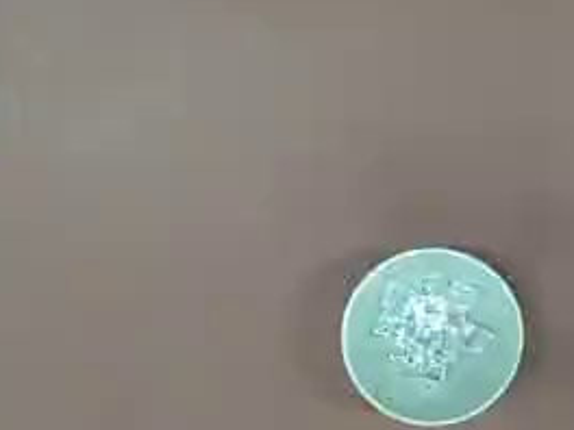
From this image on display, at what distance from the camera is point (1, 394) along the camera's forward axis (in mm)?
639

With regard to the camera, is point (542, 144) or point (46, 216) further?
point (46, 216)

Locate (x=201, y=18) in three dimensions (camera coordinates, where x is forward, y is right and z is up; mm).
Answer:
(604, -57, 133)

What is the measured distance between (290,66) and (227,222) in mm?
118

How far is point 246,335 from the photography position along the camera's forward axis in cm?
61.5

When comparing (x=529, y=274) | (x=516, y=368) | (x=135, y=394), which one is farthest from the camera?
(x=135, y=394)

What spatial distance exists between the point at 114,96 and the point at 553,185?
0.313 m

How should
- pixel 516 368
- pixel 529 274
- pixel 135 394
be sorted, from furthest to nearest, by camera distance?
1. pixel 135 394
2. pixel 529 274
3. pixel 516 368

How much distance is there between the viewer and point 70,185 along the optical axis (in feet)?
2.042

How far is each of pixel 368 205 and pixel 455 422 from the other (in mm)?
164

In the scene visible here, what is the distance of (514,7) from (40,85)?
0.332 metres

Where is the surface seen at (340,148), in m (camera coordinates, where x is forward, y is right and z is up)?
(0.599, 0.038, 0.045)

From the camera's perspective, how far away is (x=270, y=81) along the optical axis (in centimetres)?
60.1

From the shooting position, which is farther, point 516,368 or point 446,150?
point 446,150

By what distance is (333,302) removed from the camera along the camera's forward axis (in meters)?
0.607

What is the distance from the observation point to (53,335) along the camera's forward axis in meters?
0.632

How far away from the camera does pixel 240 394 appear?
61.8cm

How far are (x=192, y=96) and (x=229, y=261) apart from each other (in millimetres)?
118

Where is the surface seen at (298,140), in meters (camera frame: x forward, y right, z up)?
(0.602, 0.010, 0.051)

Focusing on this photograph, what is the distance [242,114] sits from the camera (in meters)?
0.605

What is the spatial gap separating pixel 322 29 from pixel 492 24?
0.116 meters

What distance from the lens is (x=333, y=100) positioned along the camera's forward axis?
597 millimetres
